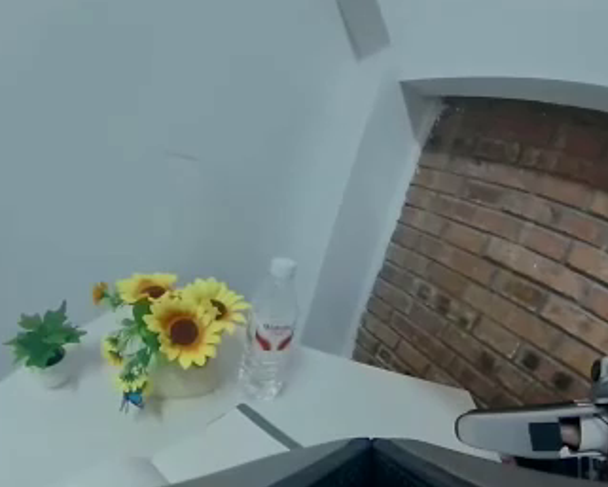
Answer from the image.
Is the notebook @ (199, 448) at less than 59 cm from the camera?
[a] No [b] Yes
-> [b] Yes
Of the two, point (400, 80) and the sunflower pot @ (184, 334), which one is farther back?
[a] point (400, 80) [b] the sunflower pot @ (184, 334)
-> [a] point (400, 80)
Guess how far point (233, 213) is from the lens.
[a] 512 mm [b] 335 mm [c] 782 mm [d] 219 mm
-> [c] 782 mm
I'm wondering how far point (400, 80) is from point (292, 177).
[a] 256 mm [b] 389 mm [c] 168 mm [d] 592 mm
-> [b] 389 mm
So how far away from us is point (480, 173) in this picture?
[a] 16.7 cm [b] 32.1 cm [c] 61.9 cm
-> [c] 61.9 cm
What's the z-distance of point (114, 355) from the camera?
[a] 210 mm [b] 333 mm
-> [b] 333 mm
